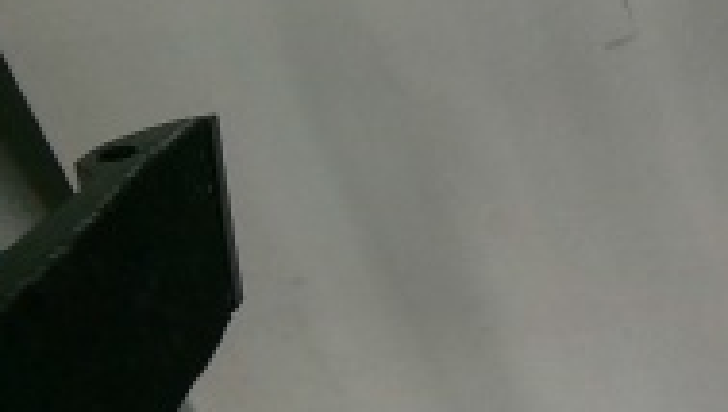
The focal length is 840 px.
the point at <695, 225> distance from lens	14.0 centimetres
the point at <560, 32>/the point at <337, 313> farther from lens	The point at <337, 313>
distance from camera to the point at <167, 279>	9.1 centimetres
measured depth of the point at <302, 102>	14.5 centimetres
depth to the point at <575, 1>	12.9 centimetres
point-to-point distance the point at <167, 279>–the point at <695, 225>	9.2 centimetres
the point at <383, 125> observed depth	14.4 centimetres
the point at <302, 102> → the point at <337, 313> length	4.1 centimetres
